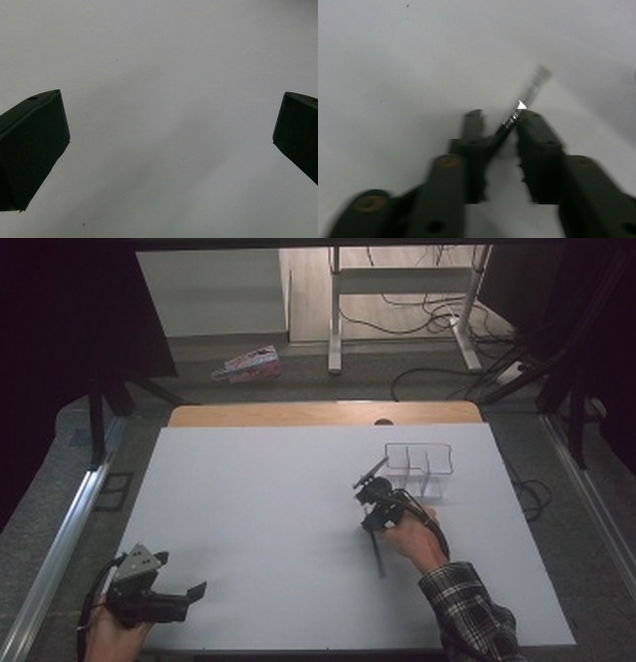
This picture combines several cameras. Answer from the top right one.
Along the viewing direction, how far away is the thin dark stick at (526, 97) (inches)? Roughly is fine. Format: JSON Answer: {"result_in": 4}
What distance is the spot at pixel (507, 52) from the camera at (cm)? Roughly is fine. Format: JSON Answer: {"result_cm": 11}
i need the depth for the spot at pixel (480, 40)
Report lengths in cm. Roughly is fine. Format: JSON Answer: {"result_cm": 11}
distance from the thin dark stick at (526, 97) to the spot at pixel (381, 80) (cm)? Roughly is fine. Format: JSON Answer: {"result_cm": 8}
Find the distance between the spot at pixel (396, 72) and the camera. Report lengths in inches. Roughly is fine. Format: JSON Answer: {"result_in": 4}
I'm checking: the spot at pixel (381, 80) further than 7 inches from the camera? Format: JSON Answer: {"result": false}
